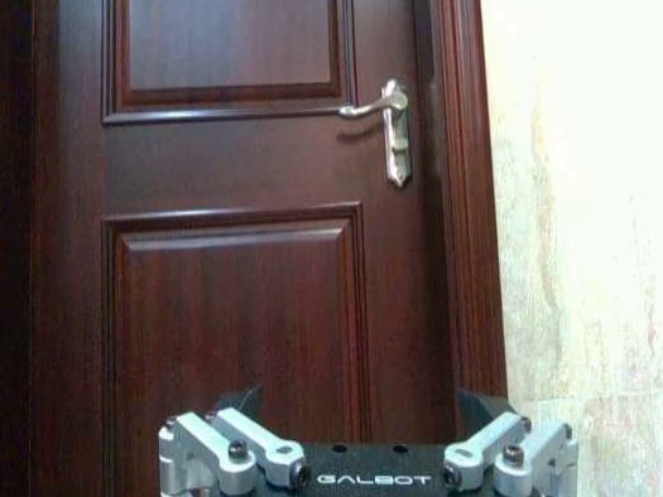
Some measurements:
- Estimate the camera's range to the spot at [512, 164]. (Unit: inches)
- 25.4 inches
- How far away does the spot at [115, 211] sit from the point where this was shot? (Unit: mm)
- 711 millimetres
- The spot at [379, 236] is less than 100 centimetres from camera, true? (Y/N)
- Y
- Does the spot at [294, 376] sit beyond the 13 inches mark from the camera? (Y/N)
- Y
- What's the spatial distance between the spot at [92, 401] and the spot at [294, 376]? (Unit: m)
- 0.333 metres
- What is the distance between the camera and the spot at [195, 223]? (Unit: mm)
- 716 millimetres
